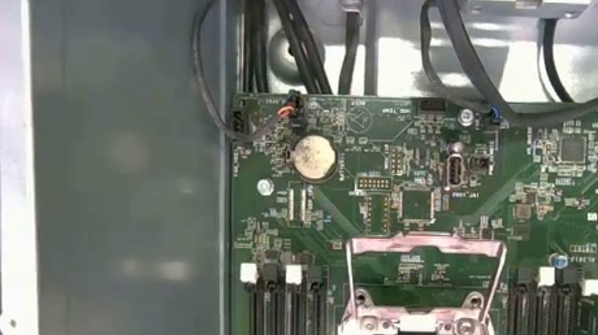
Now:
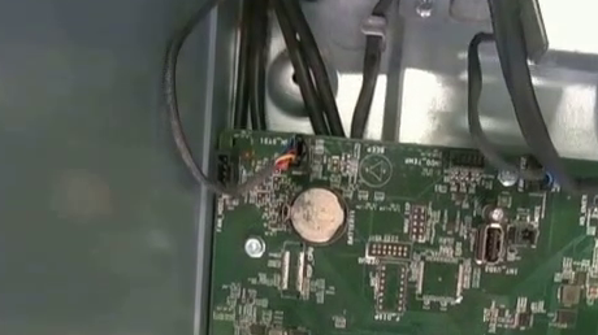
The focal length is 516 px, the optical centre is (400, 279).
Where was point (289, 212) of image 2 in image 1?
[291, 156]
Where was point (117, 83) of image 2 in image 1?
[162, 45]
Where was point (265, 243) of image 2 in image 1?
[274, 183]
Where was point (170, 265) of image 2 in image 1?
[201, 195]
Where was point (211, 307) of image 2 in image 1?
[232, 238]
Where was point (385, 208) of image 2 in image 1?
[368, 150]
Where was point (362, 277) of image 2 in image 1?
[353, 206]
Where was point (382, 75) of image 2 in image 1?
[361, 45]
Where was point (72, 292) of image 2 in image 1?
[141, 190]
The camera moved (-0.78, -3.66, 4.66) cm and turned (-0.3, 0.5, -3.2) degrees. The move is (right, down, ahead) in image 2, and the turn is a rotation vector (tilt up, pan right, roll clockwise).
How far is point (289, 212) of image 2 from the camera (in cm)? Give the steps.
Match in image 1: (291, 156)
Lens distortion: small
Without the rotation = (291, 156) rotated by (0.3, -0.5, 3.2) degrees = (293, 147)
Disparity in y = 147 - 212 = -65 px
Pixels from centre = 147 - 279 = -132 px
Depth = (focal length * move down - pixels from centre * move ahead) / disparity = (516 * (-3.66) - (-132) * 4.66) / (-65) = (-1888.56 - (-615.12)) / (-65) = -1273.44 / (-65) = 19.6 cm
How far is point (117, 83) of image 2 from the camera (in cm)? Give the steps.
Match in image 1: (162, 45)
Lens distortion: small
Without the rotation = (162, 45) rotated by (0.3, -0.5, 3.2) degrees = (170, 28)
Disparity in y = 28 - 83 = -55 px
Pixels from centre = 28 - 279 = -251 px
Depth = (focal length * move down - pixels from centre * move ahead) / disparity = (516 * (-3.66) - (-251) * 4.66) / (-55) = (-1888.56 - (-1169.66)) / (-55) = -718.9 / (-55) = 13.1 cm
